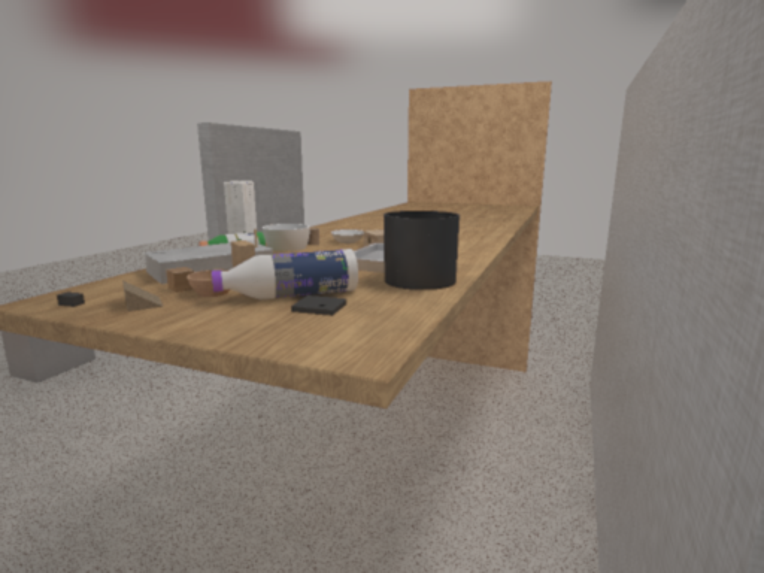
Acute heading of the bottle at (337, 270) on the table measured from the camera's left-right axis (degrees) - 21 deg
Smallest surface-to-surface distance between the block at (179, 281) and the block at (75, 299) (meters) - 0.119 metres
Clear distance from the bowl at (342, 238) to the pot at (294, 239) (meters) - 0.065 metres
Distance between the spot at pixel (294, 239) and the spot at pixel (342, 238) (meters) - 0.134 metres
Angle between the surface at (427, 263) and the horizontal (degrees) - 89 deg
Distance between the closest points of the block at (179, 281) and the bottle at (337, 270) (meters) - 0.084 metres
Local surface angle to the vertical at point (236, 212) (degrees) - 0 deg
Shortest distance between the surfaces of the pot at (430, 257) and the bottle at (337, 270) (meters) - 0.064 metres
